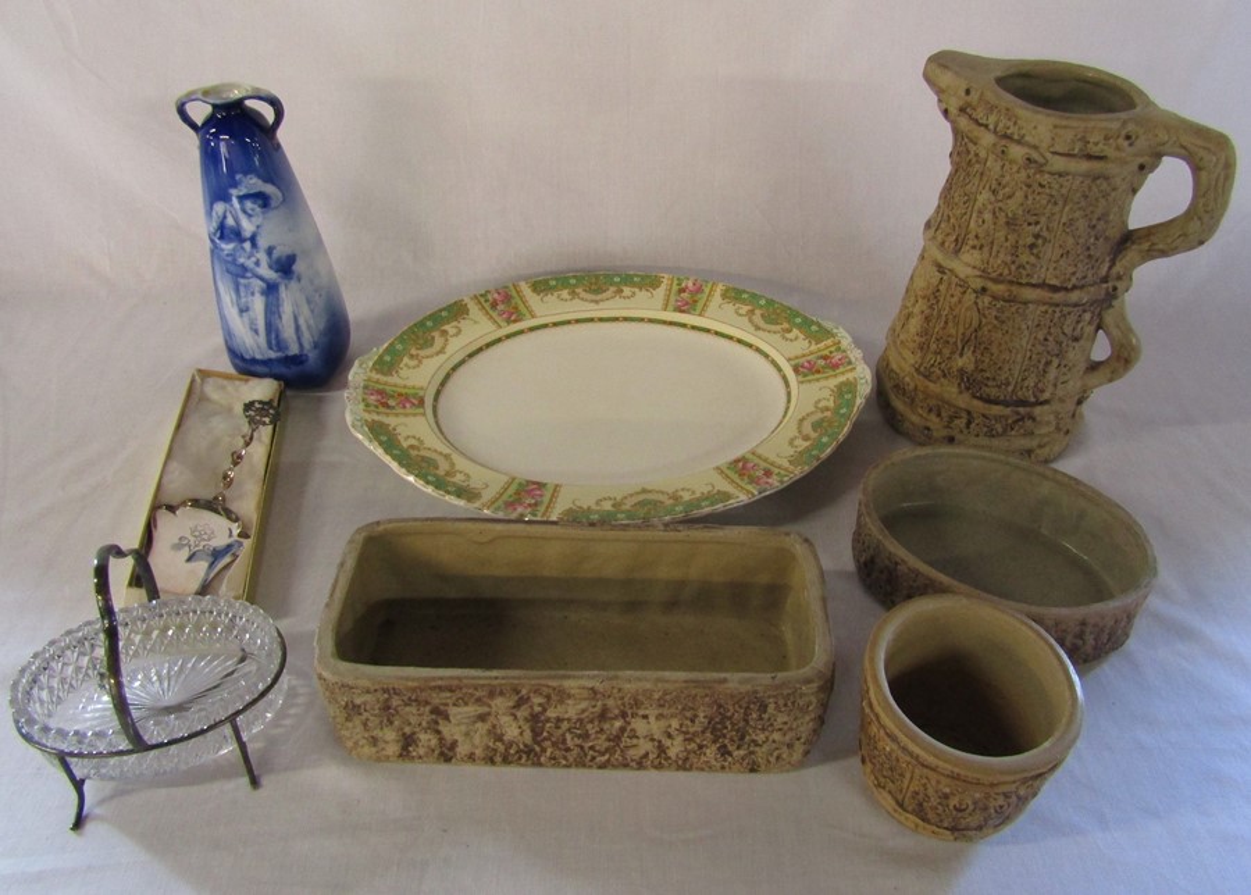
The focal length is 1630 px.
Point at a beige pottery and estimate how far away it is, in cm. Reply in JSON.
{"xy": [1034, 250], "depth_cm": 96.5}
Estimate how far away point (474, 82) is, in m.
1.208
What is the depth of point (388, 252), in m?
1.278
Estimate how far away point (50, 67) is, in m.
1.188
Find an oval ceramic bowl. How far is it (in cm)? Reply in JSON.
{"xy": [1005, 542], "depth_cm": 99.1}
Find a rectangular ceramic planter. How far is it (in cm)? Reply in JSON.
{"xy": [578, 645], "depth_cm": 92.4}
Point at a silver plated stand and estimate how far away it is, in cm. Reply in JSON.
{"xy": [160, 690], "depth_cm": 89.8}
